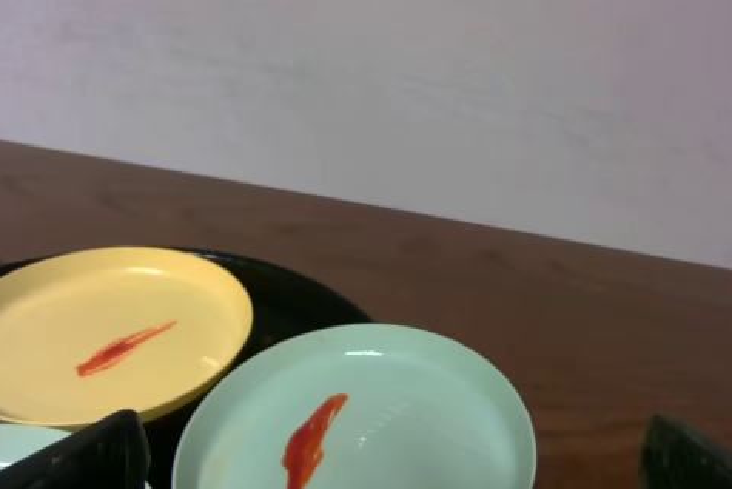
Tell me the sideways distance I'd have to cover to line up with the pale yellow plate seen at (105, 330). Use cm. Round it. Digits only. Positive means right. -> -20
Report the depth value at the pale yellow plate seen at (105, 330). Use cm. Round it. Digits only. -> 34
